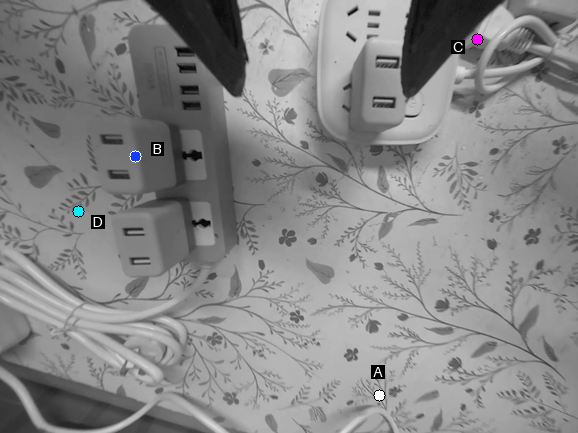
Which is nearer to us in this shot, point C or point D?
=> Point C.
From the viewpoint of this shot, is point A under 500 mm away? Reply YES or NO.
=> YES.
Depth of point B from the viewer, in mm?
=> 150 mm.
